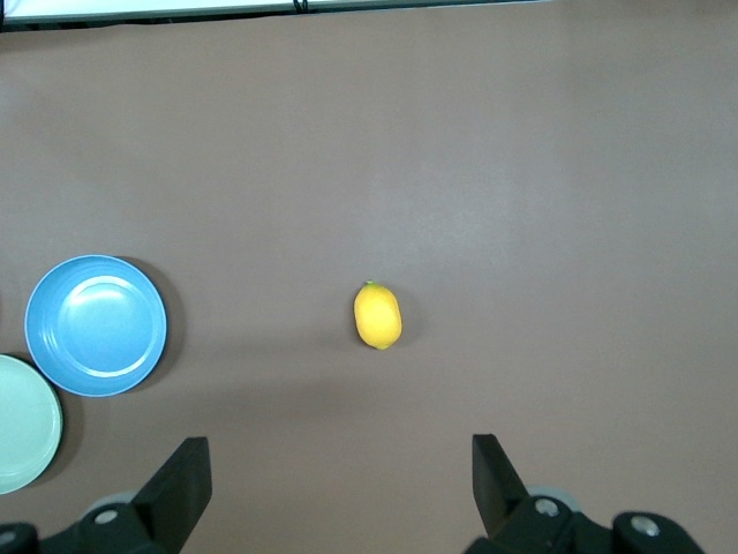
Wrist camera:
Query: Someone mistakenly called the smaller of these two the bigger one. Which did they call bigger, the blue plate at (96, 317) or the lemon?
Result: the lemon
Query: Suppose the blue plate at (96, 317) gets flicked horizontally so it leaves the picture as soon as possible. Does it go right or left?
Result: left
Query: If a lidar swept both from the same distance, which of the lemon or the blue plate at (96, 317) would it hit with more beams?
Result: the blue plate
